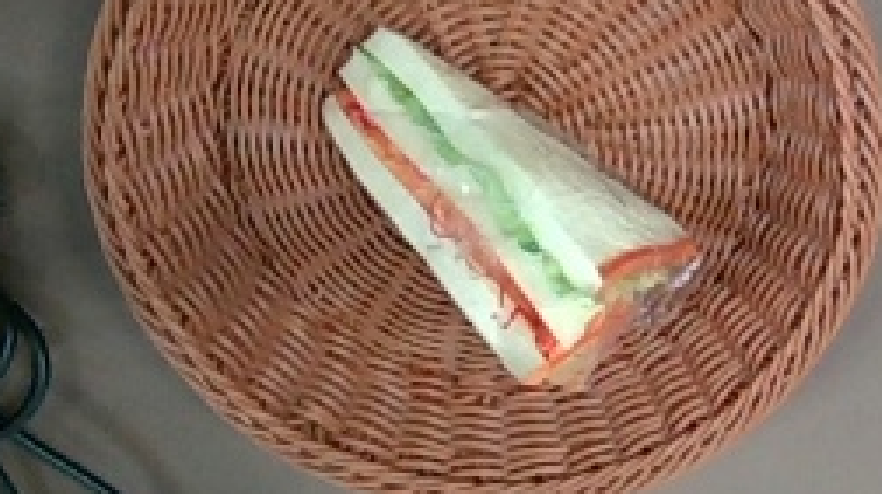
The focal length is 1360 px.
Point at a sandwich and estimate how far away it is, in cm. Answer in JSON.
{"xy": [537, 239], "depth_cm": 44.7}
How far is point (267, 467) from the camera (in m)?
0.605
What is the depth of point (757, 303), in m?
0.533
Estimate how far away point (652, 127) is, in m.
0.532
